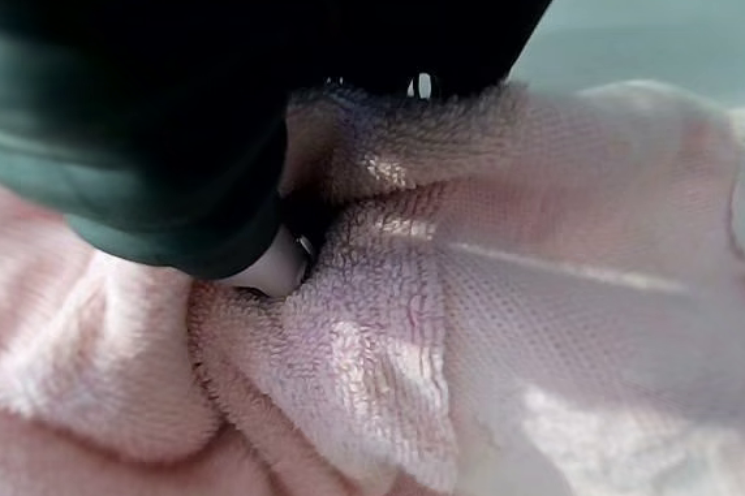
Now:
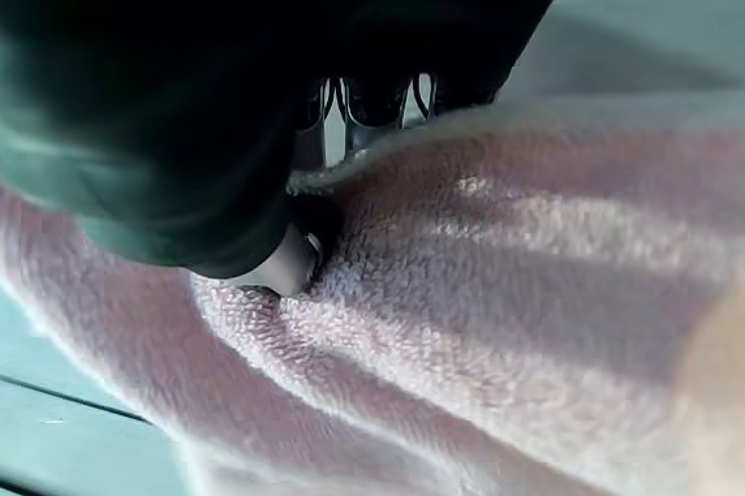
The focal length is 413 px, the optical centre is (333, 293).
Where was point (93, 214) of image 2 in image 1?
on the gripper
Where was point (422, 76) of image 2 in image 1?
on the gripper
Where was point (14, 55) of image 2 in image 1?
on the gripper
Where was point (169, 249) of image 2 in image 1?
on the gripper
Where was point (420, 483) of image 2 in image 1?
out of view
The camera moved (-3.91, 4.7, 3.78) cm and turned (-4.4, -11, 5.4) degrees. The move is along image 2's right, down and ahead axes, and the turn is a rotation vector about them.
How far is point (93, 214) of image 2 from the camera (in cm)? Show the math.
In image 1: it moves with the camera, so can't triangulate
Depth by eye: about 6.1 cm
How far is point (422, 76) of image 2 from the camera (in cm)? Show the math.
In image 1: it moves with the camera, so can't triangulate
Depth by eye: about 10.0 cm
